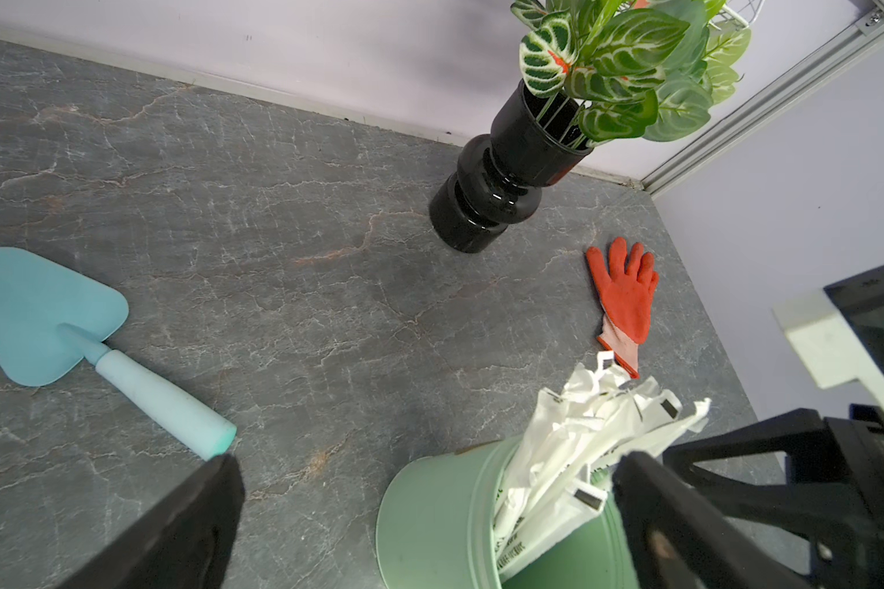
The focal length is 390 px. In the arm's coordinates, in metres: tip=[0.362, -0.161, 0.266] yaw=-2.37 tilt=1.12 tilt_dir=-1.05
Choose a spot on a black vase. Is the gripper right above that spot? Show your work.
Black vase: at (514, 161)
Spot straight below the gripper: (265, 514)
Gap right in the image: about 0.144 m
Gap up in the image: about 0.258 m
Image right, in the arm's axes = (cos(yaw), sin(yaw)) = (cos(-2.37), sin(-2.37)) = (-0.717, -0.697)
Image up, in the arm's axes = (-sin(yaw), cos(yaw)) = (0.697, -0.717)
Move = gap right * image right + gap up * image up = 0.144 * (-0.717, -0.697) + 0.258 * (0.697, -0.717) = (0.077, -0.285) m
Goal = tip + move = (0.362, -0.161) + (0.077, -0.285) = (0.439, -0.446) m
Distance to move = sqrt(0.077^2 + (-0.285)^2) = 0.295 m
Lined up (within 0.02 m)? 0.295 >= 0.02, so no
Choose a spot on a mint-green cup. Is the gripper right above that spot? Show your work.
Mint-green cup: at (437, 564)
Spot straight below the gripper: (265, 514)
Gap right in the image: about 0.085 m
Gap up in the image: about -0.024 m
Image right, in the arm's axes = (cos(yaw), sin(yaw)) = (cos(-2.37), sin(-2.37)) = (-0.717, -0.697)
Image up, in the arm's axes = (-sin(yaw), cos(yaw)) = (0.697, -0.717)
Move = gap right * image right + gap up * image up = 0.085 * (-0.717, -0.697) + (-0.024) * (0.697, -0.717) = (-0.078, -0.042) m
Goal = tip + move = (0.362, -0.161) + (-0.078, -0.042) = (0.284, -0.203) m
Distance to move = sqrt((-0.078)^2 + (-0.042)^2) = 0.089 m
Lined up (within 0.02 m)? 0.089 >= 0.02, so no
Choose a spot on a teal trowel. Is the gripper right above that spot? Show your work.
Teal trowel: at (41, 312)
Spot straight below the gripper: (265, 514)
Gap right in the image: about -0.173 m
Gap up in the image: about 0.109 m
Image right, in the arm's axes = (cos(yaw), sin(yaw)) = (cos(-2.37), sin(-2.37)) = (-0.717, -0.697)
Image up, in the arm's axes = (-sin(yaw), cos(yaw)) = (0.697, -0.717)
Move = gap right * image right + gap up * image up = -0.173 * (-0.717, -0.697) + 0.109 * (0.697, -0.717) = (0.200, 0.042) m
Goal = tip + move = (0.362, -0.161) + (0.200, 0.042) = (0.562, -0.119) m
Distance to move = sqrt(0.200^2 + 0.042^2) = 0.204 m
Lined up (within 0.02 m)? 0.204 >= 0.02, so no
